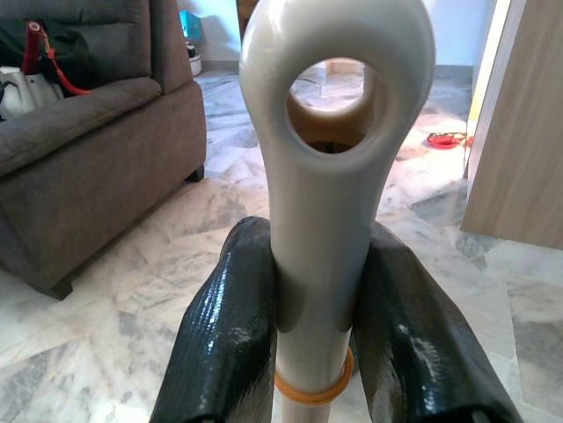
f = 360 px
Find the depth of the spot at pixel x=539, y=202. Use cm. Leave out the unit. 113.6
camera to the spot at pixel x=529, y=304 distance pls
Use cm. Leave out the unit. 101.7
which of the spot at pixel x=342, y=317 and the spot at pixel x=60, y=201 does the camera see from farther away spot at pixel x=60, y=201
